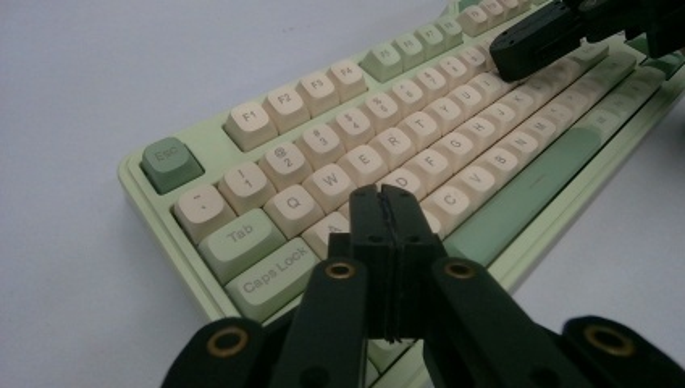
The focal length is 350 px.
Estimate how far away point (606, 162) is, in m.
0.179
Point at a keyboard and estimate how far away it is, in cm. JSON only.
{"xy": [406, 117], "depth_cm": 17.8}
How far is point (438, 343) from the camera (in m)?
0.068
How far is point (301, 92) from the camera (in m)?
0.170
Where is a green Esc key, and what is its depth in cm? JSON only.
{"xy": [170, 165], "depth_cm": 13.6}
